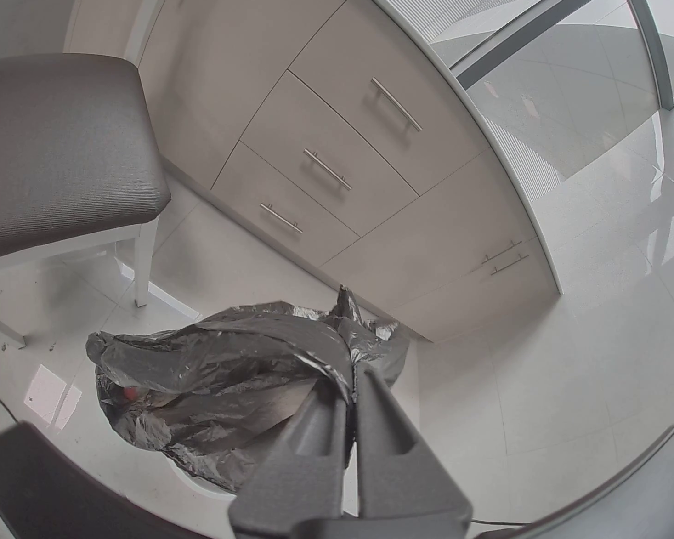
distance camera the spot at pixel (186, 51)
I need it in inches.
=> 14.3
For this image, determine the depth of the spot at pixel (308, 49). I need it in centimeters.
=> 36.1
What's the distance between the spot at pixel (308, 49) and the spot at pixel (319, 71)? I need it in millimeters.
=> 53
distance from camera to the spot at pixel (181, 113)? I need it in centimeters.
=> 48.7
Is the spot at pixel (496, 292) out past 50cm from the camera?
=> yes
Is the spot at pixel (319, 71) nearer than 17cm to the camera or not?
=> no
